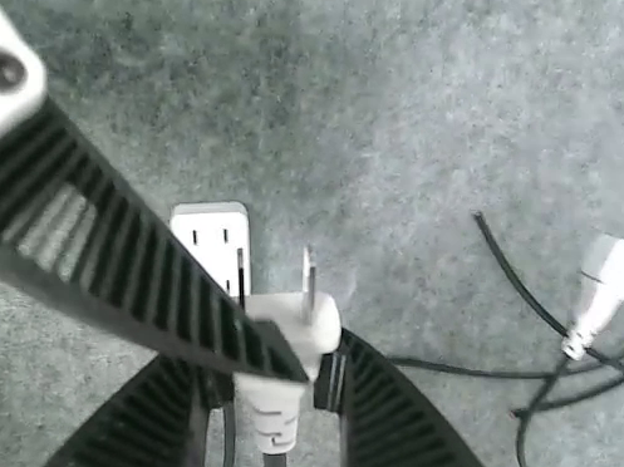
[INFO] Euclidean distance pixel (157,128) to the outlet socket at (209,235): 4.7 centimetres.
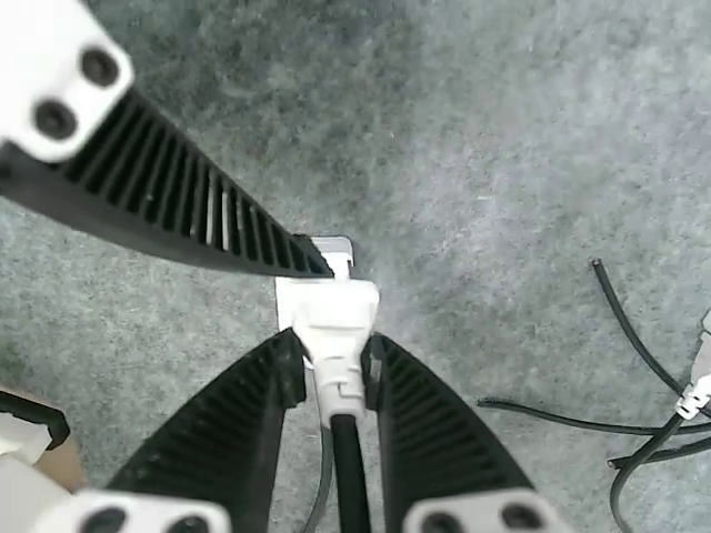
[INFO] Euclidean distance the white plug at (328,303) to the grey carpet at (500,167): 10.6 centimetres.
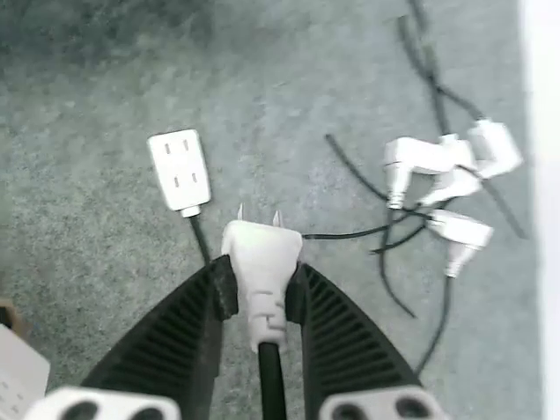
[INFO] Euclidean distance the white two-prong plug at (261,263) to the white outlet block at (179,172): 14.9 centimetres.
